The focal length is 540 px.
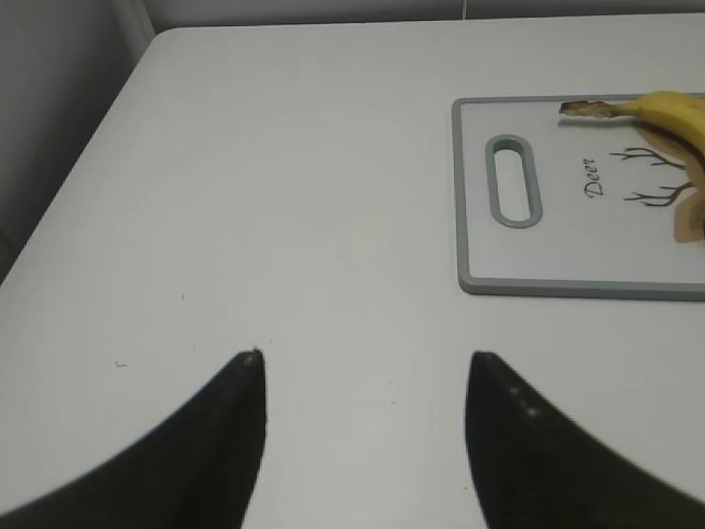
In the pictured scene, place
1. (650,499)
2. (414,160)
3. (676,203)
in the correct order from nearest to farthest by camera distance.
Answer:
1. (650,499)
2. (676,203)
3. (414,160)

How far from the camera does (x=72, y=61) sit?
60.3 cm

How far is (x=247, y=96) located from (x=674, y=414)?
1.561 feet

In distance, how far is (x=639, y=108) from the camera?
0.47 m

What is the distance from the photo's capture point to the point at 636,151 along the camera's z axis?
467mm

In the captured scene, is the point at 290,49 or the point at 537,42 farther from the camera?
the point at 290,49

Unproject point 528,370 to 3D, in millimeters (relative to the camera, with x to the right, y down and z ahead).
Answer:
(113, 81, 355)

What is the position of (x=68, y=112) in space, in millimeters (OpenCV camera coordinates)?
(-316, -148, 601)

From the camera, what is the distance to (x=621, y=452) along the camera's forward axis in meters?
0.32

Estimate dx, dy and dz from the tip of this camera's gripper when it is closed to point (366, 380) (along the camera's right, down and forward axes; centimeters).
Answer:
(0.5, 5.6, 24.1)

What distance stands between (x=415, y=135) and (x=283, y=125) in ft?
0.44

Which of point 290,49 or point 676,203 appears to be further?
point 290,49

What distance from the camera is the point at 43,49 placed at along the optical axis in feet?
1.84

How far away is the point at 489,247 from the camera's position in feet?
1.36

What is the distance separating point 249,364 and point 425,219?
349 mm

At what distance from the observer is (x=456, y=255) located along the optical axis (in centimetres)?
42.0

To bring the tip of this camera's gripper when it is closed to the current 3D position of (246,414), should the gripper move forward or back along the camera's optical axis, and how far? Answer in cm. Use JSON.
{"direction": "back", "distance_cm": 1.8}

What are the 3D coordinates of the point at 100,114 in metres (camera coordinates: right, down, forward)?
(-0.307, -0.161, 0.658)

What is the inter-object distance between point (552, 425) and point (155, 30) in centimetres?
74.5

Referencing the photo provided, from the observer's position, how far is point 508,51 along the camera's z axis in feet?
1.93

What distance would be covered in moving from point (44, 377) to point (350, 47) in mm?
452

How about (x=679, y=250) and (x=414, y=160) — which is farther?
(x=414, y=160)

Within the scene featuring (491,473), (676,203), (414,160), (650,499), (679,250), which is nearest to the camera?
(650,499)

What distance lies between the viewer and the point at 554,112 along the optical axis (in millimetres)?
510

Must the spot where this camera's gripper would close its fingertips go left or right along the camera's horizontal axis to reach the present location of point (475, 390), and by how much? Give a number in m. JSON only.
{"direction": "right", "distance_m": 0.022}

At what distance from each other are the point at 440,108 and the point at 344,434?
13.17 inches

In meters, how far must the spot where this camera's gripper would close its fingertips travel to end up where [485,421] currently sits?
0.03
